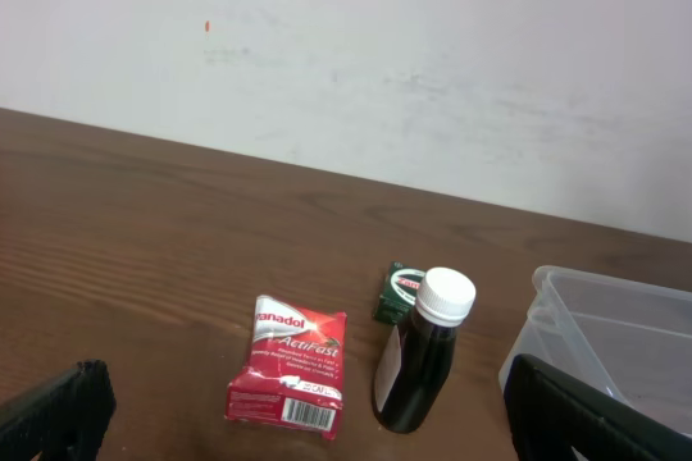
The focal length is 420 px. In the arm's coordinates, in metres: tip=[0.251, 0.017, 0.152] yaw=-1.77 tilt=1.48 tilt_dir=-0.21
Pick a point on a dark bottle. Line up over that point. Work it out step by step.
Dark bottle: pixel (417, 357)
Going straight down, the gripper lands: below the image
Offset right in the image ≈ 0.086 m
Offset up in the image ≈ 0.103 m
Image right, in the arm's axes = (cos(yaw), sin(yaw)) = (cos(-1.77), sin(-1.77)) = (-0.198, -0.980)
Image up, in the arm's axes = (-sin(yaw), cos(yaw)) = (0.980, -0.198)
Move = offset right × image right + offset up × image up = 0.086 × (-0.198, -0.980) + 0.103 × (0.980, -0.198) = (0.084, -0.105) m
Goal = tip + move = (0.251, 0.017) + (0.084, -0.105) = (0.335, -0.088) m
Length of the move = √(0.084² + (-0.105)²) = 0.134 m
Already lined up (within 0.02 m)? 0.134 ≥ 0.02, so no
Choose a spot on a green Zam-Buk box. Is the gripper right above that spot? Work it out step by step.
Green Zam-Buk box: pixel (396, 300)
Going straight down, the gripper lands: below the image
Offset right in the image ≈ 0.107 m
Offset up in the image ≈ 0.207 m
Image right, in the arm's axes = (cos(yaw), sin(yaw)) = (cos(-1.77), sin(-1.77)) = (-0.198, -0.980)
Image up, in the arm's axes = (-sin(yaw), cos(yaw)) = (0.980, -0.198)
Move = offset right × image right + offset up × image up = 0.107 × (-0.198, -0.980) + 0.207 × (0.980, -0.198) = (0.182, -0.146) m
Goal = tip + move = (0.251, 0.017) + (0.182, -0.146) = (0.433, -0.129) m
Length of the move = √(0.182² + (-0.146)²) = 0.233 m
Lined up (within 0.02 m)? 0.233 ≥ 0.02, so no
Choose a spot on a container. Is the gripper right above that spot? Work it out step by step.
Container: pixel (617, 331)
Going straight down, the gripper lands: below the image
Offset right in the image ≈ 0.239 m
Offset up in the image ≈ 0.145 m
Image right, in the arm's axes = (cos(yaw), sin(yaw)) = (cos(-1.77), sin(-1.77)) = (-0.198, -0.980)
Image up, in the arm's axes = (-sin(yaw), cos(yaw)) = (0.980, -0.198)
Move = offset right × image right + offset up × image up = 0.239 × (-0.198, -0.980) + 0.145 × (0.980, -0.198) = (0.095, -0.263) m
Goal = tip + move = (0.251, 0.017) + (0.095, -0.263) = (0.346, -0.246) m
Length of the move = √(0.095² + (-0.263)²) = 0.280 m
Lined up (within 0.02 m)? 0.280 ≥ 0.02, so no
